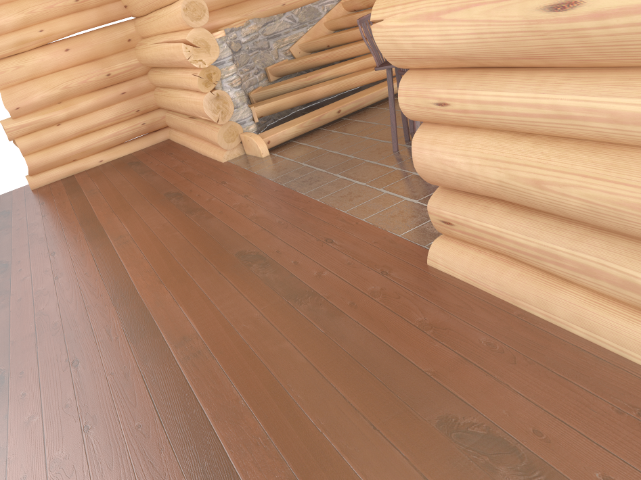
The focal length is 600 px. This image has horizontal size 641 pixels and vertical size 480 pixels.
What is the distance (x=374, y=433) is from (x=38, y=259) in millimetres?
4796

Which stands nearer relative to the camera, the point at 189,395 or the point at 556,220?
the point at 556,220

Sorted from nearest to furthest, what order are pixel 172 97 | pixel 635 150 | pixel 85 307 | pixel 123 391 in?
pixel 635 150, pixel 123 391, pixel 85 307, pixel 172 97

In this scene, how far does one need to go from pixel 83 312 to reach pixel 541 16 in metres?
3.82

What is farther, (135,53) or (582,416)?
(135,53)

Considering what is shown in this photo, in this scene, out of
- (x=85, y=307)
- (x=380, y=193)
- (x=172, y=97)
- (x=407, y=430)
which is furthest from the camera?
(x=172, y=97)

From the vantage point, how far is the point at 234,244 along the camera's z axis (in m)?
5.00

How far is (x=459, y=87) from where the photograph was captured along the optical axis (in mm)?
2937

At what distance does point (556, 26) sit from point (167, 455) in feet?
8.12

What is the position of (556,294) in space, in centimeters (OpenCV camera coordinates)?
(113, 26, 287)

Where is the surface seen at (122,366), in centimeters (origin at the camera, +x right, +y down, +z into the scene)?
(-121, 77, 370)

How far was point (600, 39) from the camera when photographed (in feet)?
6.83

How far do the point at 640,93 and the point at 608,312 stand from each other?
100 cm

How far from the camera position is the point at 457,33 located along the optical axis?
2.70 meters

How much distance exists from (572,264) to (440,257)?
1.02 meters

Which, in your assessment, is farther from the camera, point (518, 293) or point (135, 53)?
point (135, 53)

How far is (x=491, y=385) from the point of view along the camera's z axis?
262 cm

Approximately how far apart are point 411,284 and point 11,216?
678 cm

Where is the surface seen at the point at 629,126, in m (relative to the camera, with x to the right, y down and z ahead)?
(1.11, -0.41, 2.15)

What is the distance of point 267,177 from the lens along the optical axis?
256 inches

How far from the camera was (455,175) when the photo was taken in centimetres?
320

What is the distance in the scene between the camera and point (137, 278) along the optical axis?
492 centimetres

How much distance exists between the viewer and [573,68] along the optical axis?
2.40 meters
